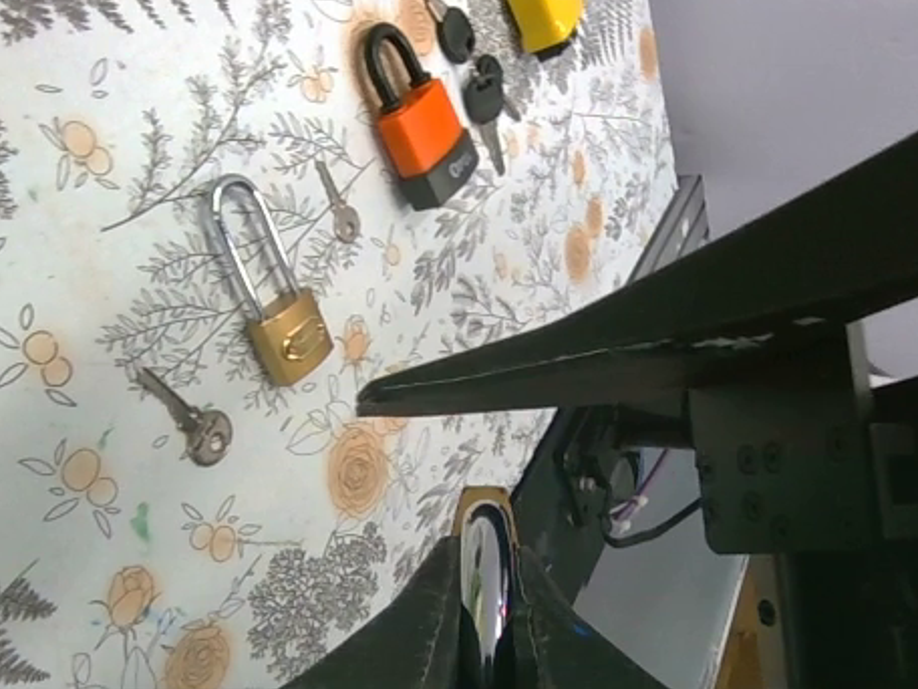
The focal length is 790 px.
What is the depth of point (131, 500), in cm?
24.6
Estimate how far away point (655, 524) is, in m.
0.71
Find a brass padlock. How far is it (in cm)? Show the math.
Location: (290, 335)
Endpoints: (227, 175), (305, 376)
Size in the image = √((305 - 227)² + (376 - 175)²) = 216 px
Real size ≈ 7.3 cm
Depth = focal length · real size / size in the image = 790 · 7.3 / 216 = 26.7 cm
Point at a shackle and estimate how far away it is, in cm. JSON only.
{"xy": [383, 33], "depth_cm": 32.3}
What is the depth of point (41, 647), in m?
0.22
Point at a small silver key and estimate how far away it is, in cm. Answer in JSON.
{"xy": [210, 430], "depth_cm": 27.2}
